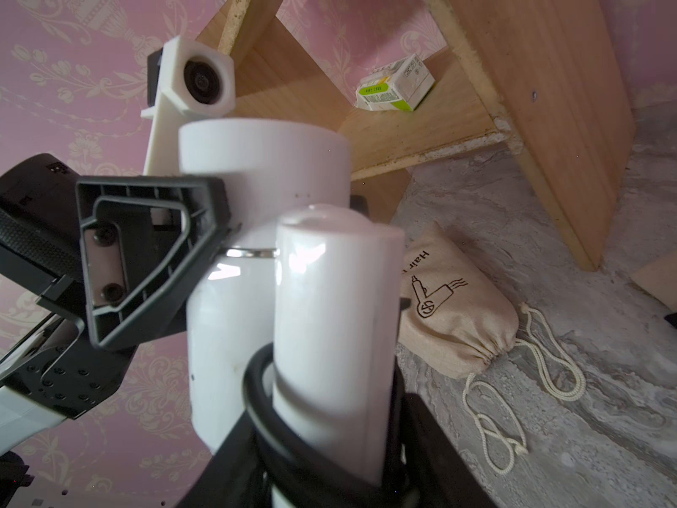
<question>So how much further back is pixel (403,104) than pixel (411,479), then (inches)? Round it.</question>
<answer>Roughly 11 inches.</answer>
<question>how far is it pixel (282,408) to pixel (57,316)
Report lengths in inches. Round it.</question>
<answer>The distance is about 9 inches.</answer>
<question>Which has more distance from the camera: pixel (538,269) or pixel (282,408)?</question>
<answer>Pixel (538,269) lies farther out.</answer>
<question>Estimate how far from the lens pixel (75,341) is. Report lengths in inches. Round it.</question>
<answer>7 inches or so.</answer>
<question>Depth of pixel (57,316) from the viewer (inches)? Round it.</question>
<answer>I'd estimate 8 inches.</answer>
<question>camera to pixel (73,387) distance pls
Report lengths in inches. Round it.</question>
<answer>I'd say 8 inches.</answer>
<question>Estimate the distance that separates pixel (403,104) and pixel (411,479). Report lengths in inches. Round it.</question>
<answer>15 inches</answer>
